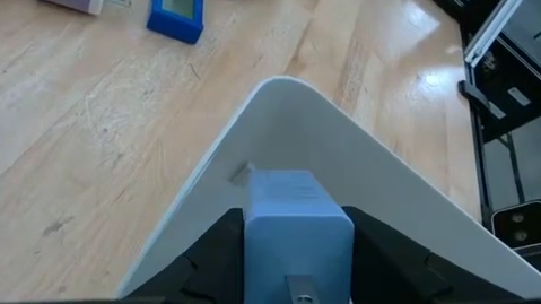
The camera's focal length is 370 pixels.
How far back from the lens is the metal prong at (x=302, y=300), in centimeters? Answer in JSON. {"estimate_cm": 9}
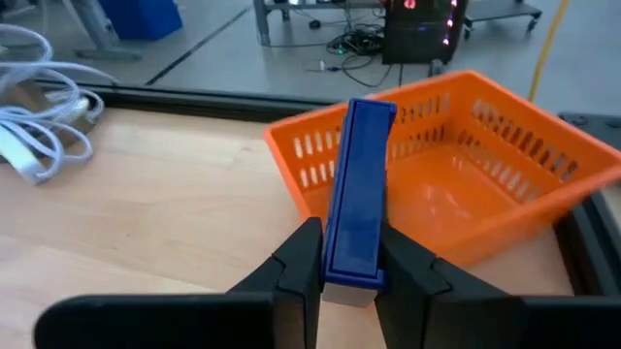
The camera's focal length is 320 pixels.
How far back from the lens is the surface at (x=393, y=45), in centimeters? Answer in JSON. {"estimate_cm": 221}
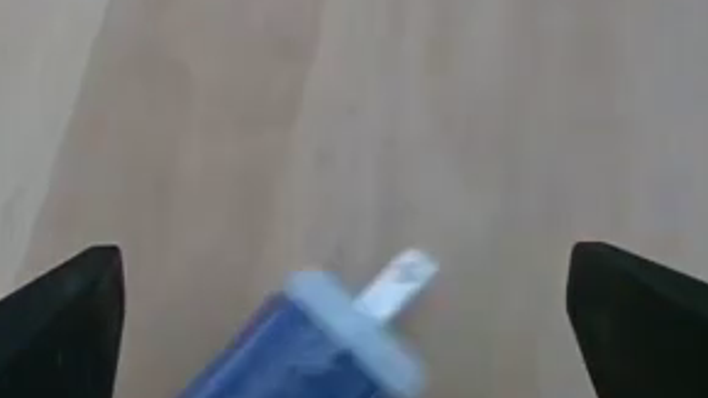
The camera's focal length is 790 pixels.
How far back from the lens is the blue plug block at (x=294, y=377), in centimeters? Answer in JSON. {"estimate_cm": 13}
